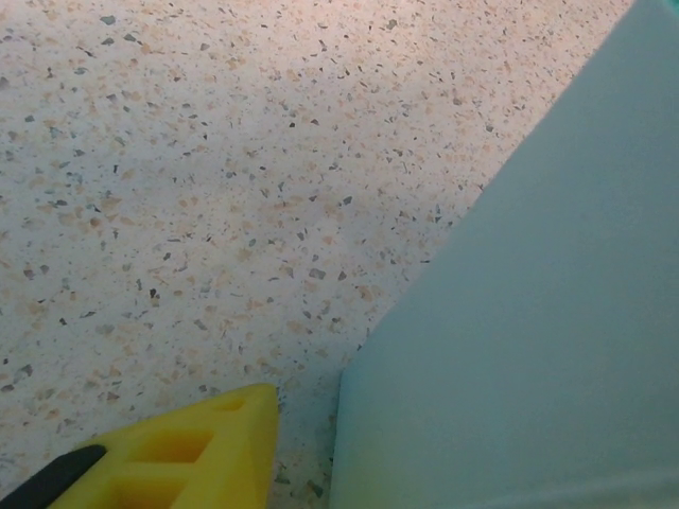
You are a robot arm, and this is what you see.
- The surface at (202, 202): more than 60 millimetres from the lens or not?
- yes
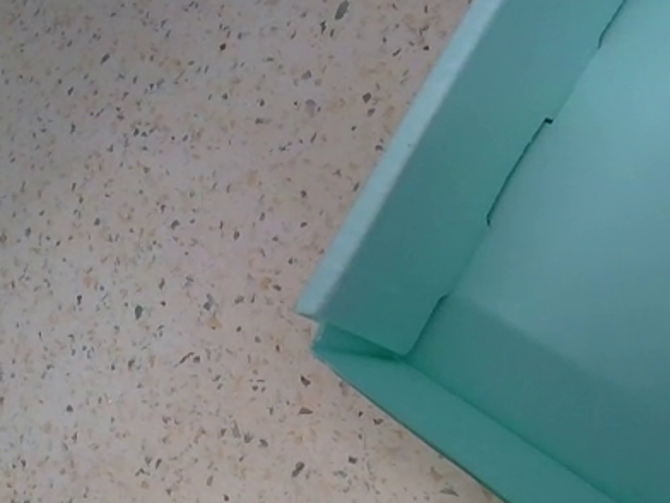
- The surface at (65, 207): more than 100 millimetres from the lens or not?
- yes
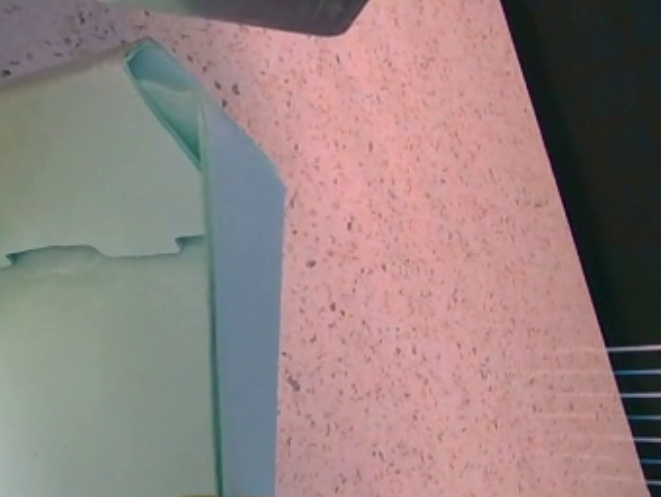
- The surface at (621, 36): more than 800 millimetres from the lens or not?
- no
